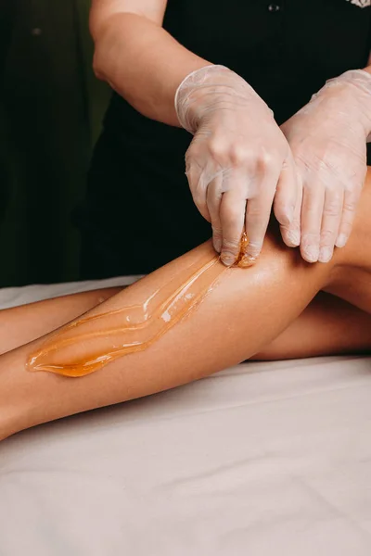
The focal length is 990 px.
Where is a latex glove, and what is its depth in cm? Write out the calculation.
Position in the image: (235, 158)
Opposite edges: (211, 66), (257, 255)
Span in the image = √((257 - 211)² + (255 - 66)²) = 195 px
Real span ≈ 19.0 cm
Distance from the camera = focal length × real span / span in the image = 990 × 19.0 / 195 = 96.5 cm
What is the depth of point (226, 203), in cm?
95.2
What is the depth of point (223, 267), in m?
0.97
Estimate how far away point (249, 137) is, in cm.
95.6
